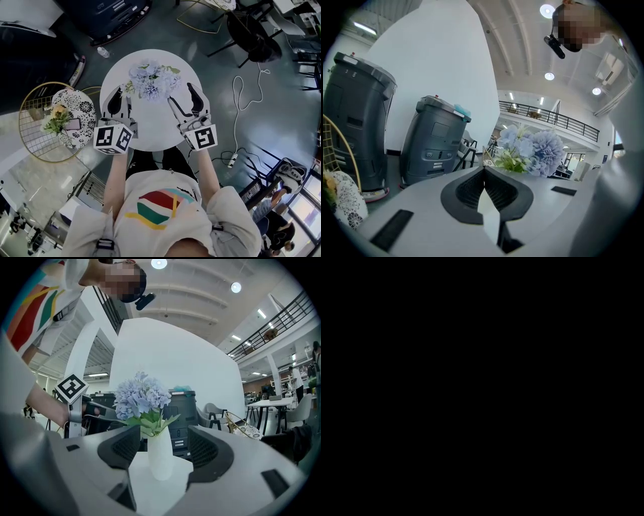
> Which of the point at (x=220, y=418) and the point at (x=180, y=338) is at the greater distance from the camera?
point at (x=180, y=338)
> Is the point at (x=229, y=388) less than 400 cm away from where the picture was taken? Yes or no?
yes
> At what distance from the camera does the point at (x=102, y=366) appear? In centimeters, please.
289
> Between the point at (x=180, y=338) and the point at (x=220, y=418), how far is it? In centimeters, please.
225
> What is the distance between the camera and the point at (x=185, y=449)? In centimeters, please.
73
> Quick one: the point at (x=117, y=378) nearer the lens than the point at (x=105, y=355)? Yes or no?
yes
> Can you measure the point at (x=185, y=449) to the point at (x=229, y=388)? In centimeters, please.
212
